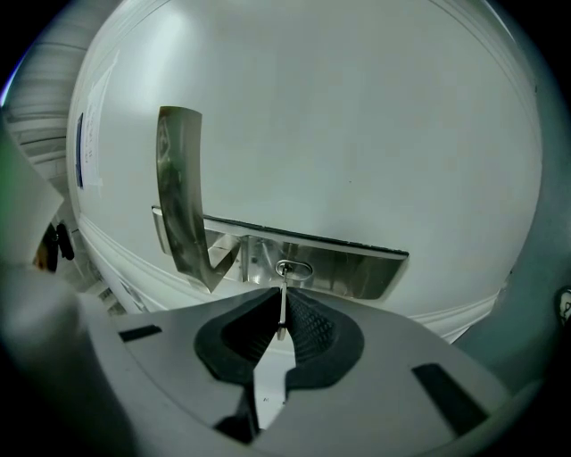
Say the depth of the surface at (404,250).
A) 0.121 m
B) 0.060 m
A)

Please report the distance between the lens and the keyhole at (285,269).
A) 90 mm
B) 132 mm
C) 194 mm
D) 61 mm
B)

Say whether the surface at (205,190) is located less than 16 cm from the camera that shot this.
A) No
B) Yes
B)

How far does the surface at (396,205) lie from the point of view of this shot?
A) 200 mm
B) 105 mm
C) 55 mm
B)

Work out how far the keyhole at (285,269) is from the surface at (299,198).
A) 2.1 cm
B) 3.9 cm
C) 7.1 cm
C)

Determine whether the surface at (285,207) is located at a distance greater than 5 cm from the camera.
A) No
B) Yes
B)

